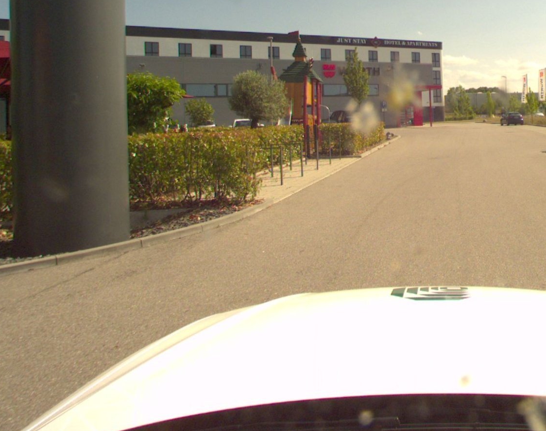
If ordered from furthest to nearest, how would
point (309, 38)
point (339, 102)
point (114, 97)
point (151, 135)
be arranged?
1. point (309, 38)
2. point (339, 102)
3. point (151, 135)
4. point (114, 97)

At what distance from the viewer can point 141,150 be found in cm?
859

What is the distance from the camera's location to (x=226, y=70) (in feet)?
141

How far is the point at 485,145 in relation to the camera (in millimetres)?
18858

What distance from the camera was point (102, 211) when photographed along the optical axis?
6949 mm

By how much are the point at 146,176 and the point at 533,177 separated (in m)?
7.50

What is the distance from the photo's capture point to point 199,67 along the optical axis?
139ft

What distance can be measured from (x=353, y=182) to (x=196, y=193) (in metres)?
3.60

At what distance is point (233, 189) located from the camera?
26.6ft

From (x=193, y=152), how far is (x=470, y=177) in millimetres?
5769

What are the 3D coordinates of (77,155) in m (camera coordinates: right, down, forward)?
(-2.27, -0.80, 6.77)

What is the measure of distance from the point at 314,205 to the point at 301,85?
14.2m

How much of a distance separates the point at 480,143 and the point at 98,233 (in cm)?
1706

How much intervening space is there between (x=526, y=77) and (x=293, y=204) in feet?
198

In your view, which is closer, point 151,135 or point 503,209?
point 503,209

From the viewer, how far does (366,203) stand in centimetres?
772

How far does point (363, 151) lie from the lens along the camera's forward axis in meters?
17.7

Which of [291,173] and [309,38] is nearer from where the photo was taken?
[291,173]

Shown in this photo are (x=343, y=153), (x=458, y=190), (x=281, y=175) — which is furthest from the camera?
(x=343, y=153)

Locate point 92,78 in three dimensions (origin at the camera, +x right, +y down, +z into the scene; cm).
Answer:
(-217, -172, 665)

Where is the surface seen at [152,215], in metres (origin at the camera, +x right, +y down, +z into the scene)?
(-1.73, -0.06, 8.40)

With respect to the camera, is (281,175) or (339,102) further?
(339,102)

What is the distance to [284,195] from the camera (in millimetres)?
8997
